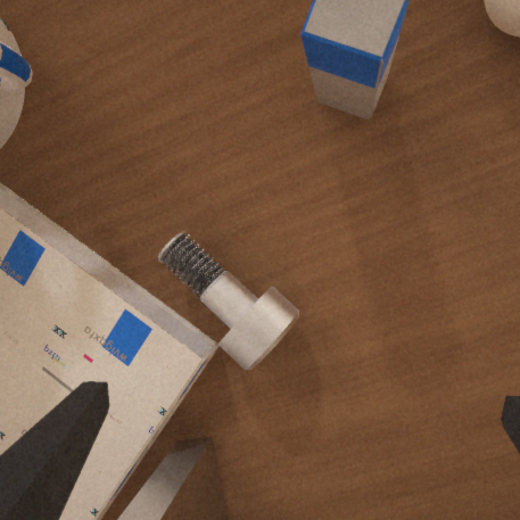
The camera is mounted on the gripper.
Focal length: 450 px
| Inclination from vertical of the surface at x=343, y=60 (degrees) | 0 degrees |
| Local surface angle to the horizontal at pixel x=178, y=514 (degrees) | 90 degrees |
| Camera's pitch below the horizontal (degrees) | 78 degrees |
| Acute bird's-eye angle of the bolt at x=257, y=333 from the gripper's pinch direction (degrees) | 40 degrees |
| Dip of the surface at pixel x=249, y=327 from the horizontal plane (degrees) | 9 degrees |
